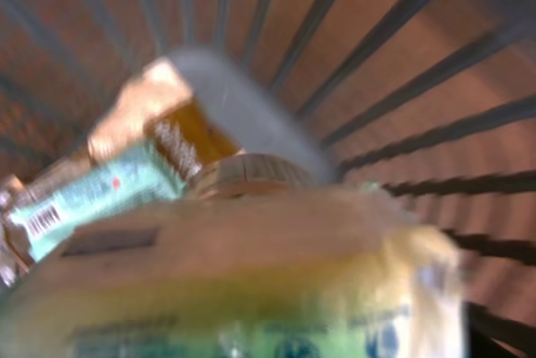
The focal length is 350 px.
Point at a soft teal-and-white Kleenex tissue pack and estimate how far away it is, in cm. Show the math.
Pixel: (135, 180)
Endpoints: (26, 230), (168, 166)
Size in the image = sqrt((168 - 26)^2 + (230 - 166)^2) = 156 px
Physical size ≈ 11.7 cm
Depth = focal length * physical size / size in the image = 350 * 11.7 / 156 = 26.2 cm
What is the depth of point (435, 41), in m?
0.16
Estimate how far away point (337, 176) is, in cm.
34.0
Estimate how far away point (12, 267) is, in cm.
27.4
